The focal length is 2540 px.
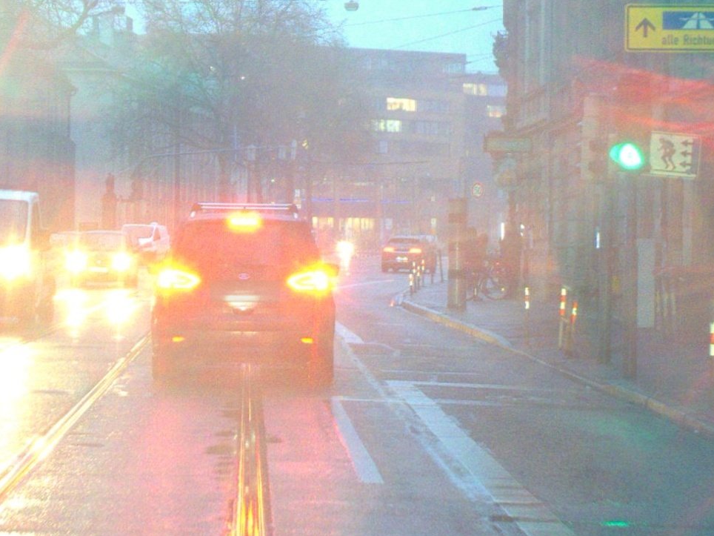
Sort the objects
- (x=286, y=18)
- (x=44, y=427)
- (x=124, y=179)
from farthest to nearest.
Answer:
1. (x=286, y=18)
2. (x=124, y=179)
3. (x=44, y=427)

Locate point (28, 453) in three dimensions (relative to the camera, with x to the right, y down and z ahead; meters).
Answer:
(-2.24, 1.26, 17.27)

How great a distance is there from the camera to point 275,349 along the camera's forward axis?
80.6 ft

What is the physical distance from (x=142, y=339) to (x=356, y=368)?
6.87 ft

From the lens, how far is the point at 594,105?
94.5ft

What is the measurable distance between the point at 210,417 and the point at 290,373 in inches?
149

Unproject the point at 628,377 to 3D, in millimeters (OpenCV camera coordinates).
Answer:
(3070, 1232, 28792)

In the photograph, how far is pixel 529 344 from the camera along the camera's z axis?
28.9 m

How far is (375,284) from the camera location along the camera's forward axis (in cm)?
2463

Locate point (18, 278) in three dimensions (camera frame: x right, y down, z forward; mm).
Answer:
(-5114, 161, 38263)

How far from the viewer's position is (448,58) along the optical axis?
28.9m

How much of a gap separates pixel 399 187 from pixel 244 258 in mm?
4868

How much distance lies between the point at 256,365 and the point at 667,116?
37.8 ft

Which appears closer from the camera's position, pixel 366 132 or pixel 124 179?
pixel 124 179

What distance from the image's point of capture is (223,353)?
24.6 m

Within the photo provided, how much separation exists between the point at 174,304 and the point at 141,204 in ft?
3.32

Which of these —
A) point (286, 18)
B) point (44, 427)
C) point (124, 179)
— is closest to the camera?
point (44, 427)

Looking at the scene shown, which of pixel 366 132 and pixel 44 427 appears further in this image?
pixel 366 132

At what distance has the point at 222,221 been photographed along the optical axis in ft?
80.9

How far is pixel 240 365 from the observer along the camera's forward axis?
2455cm

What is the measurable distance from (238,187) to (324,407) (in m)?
2.26

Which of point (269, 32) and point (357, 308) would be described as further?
point (269, 32)

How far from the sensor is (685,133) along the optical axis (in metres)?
34.3
